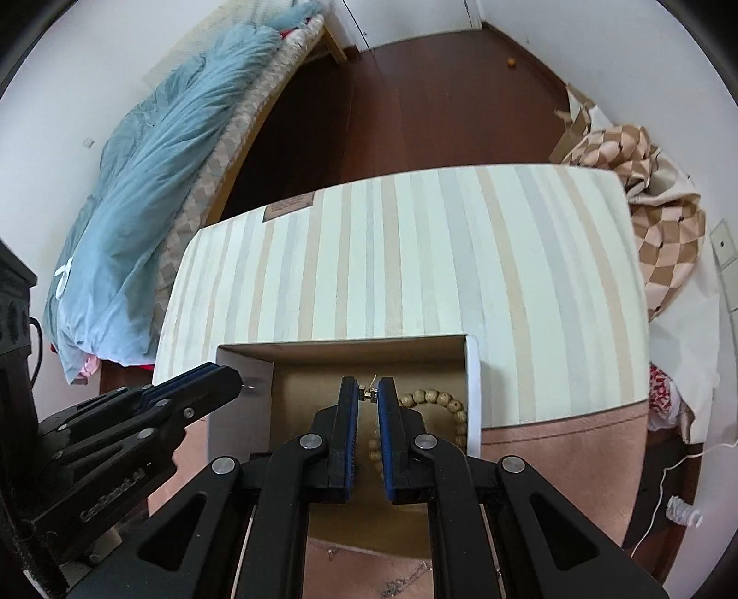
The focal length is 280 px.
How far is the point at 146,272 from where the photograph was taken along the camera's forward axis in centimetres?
37.8

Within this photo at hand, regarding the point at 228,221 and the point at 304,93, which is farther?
the point at 304,93

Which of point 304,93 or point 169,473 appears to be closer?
point 169,473

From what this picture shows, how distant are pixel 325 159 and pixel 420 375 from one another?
109.0cm

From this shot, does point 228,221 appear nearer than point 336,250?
No

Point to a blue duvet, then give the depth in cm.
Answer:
(152, 166), 37.8 cm

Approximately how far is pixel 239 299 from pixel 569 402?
1.083 ft

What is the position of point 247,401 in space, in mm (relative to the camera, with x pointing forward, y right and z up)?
(211, -98, -72)

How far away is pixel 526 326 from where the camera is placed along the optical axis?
0.604 feet

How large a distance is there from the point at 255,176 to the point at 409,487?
1441 mm

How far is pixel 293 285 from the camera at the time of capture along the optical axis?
275mm

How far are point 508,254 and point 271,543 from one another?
23.1 centimetres

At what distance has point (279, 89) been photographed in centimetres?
73.6

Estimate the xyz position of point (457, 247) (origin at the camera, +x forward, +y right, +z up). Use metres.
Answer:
(0.223, 0.075, 0.055)

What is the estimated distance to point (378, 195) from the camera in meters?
0.272

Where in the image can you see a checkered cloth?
(664, 230)

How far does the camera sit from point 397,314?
225mm

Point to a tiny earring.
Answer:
(369,392)

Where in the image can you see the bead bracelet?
(438, 398)

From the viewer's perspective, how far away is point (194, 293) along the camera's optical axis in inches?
13.49

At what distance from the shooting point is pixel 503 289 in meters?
0.199

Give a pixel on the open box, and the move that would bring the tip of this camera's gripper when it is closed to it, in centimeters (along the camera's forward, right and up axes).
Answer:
(472,396), offset (-0.9, 4.7, -0.1)
